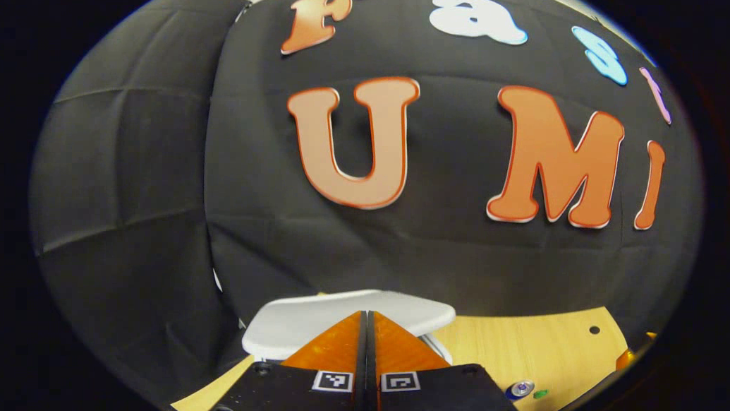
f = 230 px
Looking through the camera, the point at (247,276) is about 27 inches away.
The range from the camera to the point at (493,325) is 21 inches.
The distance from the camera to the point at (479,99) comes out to 15 inches.
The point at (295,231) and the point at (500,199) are 22 inches apart.
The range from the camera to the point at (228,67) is 21 inches.
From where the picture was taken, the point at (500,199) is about 17 inches away.
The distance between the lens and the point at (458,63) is 15 inches.
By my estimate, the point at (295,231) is 26 inches from the camera.
